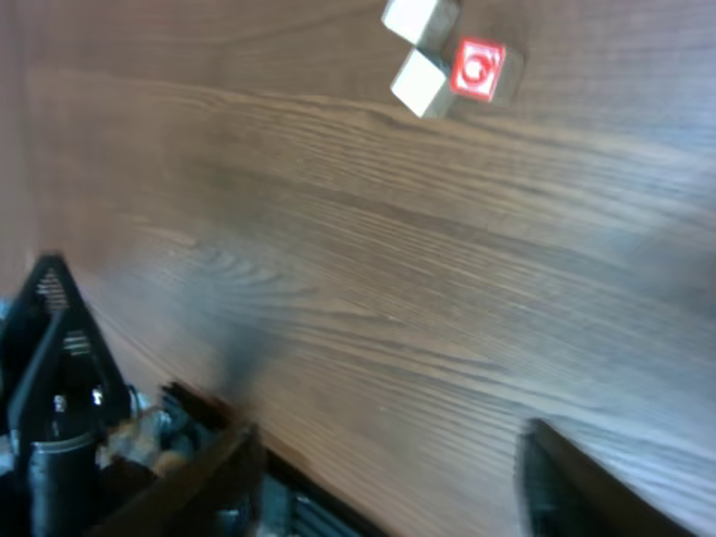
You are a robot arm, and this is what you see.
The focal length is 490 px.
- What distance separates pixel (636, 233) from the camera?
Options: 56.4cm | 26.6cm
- 26.6cm
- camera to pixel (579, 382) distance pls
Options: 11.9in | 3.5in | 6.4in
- 11.9in
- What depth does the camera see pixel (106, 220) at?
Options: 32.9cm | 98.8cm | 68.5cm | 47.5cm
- 68.5cm
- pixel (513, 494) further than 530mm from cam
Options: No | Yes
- No
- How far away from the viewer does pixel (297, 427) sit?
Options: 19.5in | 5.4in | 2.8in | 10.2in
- 19.5in
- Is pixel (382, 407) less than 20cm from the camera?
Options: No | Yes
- No
